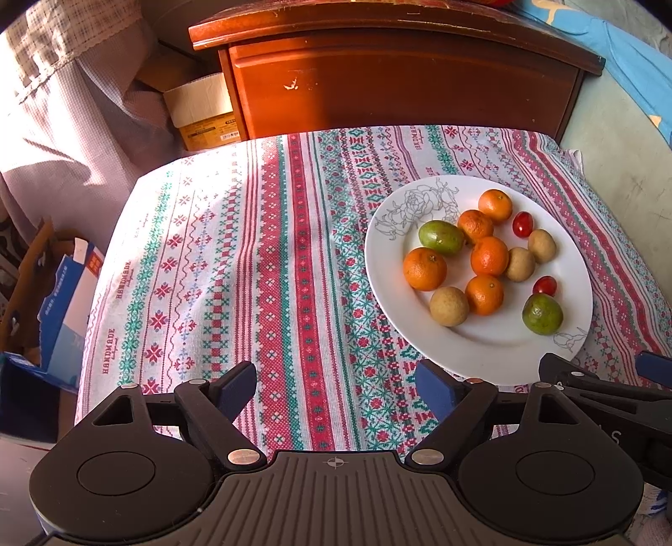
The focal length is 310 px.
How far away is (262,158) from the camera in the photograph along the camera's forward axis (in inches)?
12.44

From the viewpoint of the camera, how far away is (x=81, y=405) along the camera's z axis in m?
0.18

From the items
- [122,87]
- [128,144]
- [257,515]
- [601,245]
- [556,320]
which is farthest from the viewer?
[128,144]

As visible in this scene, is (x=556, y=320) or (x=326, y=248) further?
(x=326, y=248)

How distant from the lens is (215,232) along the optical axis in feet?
0.90

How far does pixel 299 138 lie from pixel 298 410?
273mm

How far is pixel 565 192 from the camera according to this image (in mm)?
285

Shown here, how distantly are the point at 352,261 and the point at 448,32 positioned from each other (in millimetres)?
259

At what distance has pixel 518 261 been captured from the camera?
0.21 metres

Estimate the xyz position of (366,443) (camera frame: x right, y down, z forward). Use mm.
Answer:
(18, 95, 178)

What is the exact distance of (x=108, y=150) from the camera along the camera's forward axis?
1.130ft

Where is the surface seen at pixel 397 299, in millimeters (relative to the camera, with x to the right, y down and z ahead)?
(41, 6, 214)

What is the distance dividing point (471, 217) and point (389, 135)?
158 mm

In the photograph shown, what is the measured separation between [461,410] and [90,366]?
275mm

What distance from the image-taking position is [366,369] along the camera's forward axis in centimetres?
20.4

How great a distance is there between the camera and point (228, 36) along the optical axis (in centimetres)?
21.8

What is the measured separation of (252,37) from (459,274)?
0.966 ft

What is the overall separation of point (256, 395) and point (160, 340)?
3.70 inches

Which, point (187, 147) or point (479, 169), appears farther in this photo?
point (187, 147)

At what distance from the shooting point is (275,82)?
0.28 metres

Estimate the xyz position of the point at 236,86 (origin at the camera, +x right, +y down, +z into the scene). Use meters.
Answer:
(-0.114, -0.230, 0.288)

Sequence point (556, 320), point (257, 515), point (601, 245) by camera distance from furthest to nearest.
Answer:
1. point (601, 245)
2. point (556, 320)
3. point (257, 515)

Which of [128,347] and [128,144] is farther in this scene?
[128,144]
